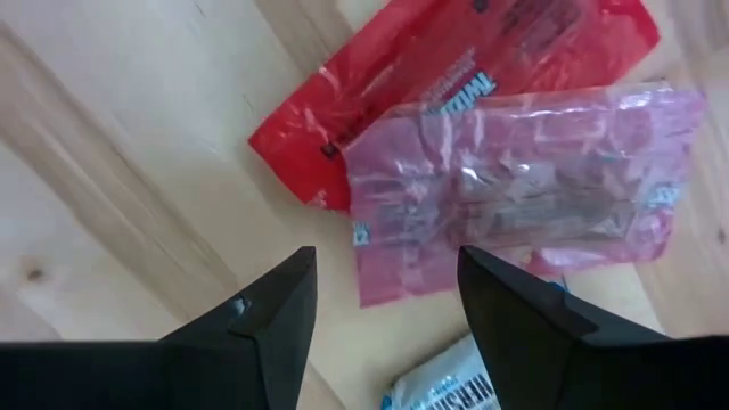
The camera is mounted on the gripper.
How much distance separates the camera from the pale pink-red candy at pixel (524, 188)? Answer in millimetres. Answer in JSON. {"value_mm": 112}
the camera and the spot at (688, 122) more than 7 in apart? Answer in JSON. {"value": false}
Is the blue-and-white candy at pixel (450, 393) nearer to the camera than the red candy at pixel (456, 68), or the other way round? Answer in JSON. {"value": "red candy"}
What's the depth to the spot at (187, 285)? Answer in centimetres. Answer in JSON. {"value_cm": 12.0}
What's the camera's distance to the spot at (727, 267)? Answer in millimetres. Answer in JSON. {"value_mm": 138}
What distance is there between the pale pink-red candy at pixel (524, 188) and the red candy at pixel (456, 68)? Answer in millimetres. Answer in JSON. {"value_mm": 41}
